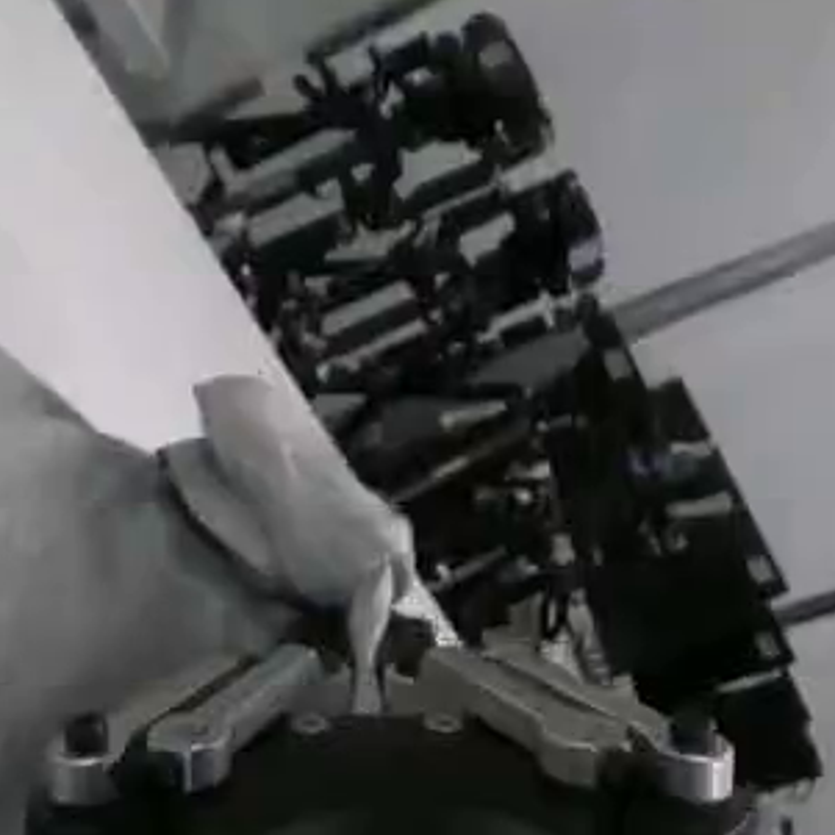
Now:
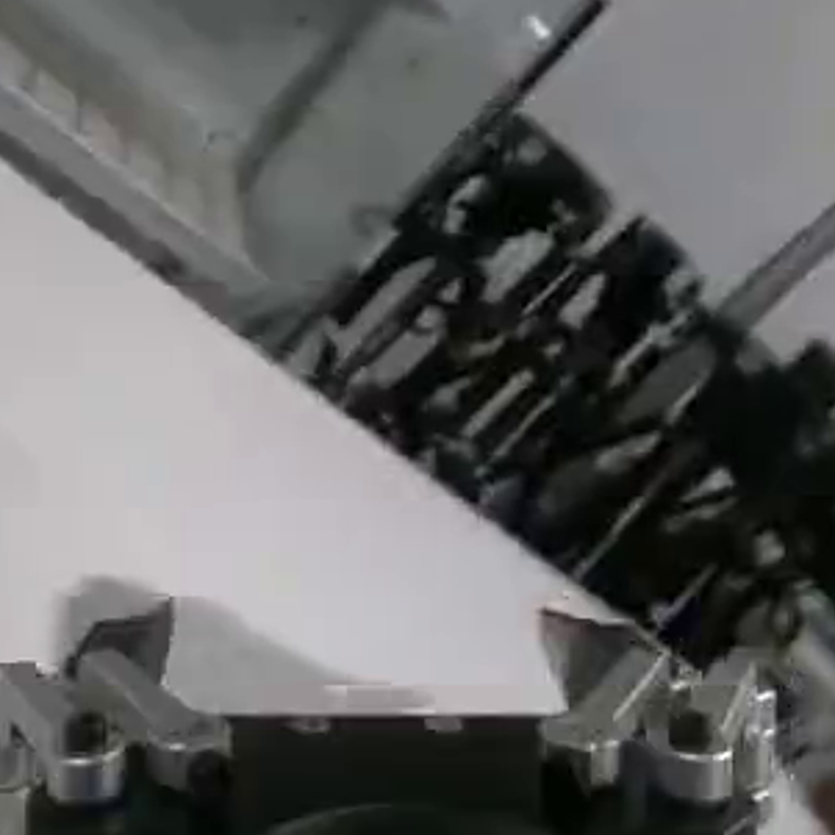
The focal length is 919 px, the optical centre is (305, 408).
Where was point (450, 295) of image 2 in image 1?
[360, 175]
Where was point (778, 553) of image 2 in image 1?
[570, 556]
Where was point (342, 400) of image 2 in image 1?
[216, 243]
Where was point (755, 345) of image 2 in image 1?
[627, 356]
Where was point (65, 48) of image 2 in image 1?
out of view
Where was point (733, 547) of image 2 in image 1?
[537, 536]
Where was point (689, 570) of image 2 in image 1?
[484, 544]
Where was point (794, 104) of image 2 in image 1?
[754, 141]
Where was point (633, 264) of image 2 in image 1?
[548, 220]
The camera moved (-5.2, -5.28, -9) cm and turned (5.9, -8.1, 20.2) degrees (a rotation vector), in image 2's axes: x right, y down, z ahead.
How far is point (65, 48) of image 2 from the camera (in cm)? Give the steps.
In image 1: out of view, so can't triangulate
Depth ≈ 111.6 cm
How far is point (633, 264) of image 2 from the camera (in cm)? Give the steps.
In image 1: (548, 220)
Lens distortion: small
Corrected for the turn = (548, 220) rotated by (-5.9, 8.1, -20.2) degrees = (617, 213)
Disparity in y = 213 - 264 = -51 px
Pixels from centre = 213 - 408 = -195 px
Depth = (focal length · move down - pixels from centre · move ahead) / disparity = (919 · (-5.28) - (-195) · (-9)) / (-51) = (-4852.32 - 1755) / (-51) = -6607.32 / (-51) = 129.6 cm
